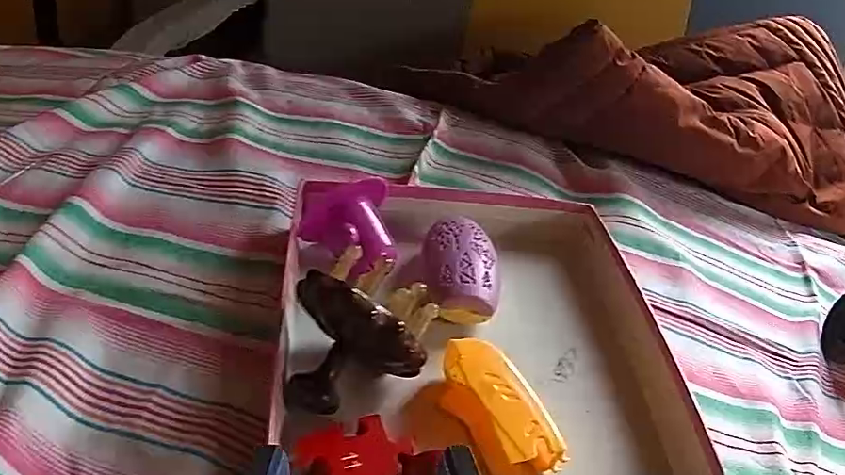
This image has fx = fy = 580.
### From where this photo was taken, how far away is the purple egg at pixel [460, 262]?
Approx. 11.8in

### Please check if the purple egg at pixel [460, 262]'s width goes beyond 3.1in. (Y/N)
N

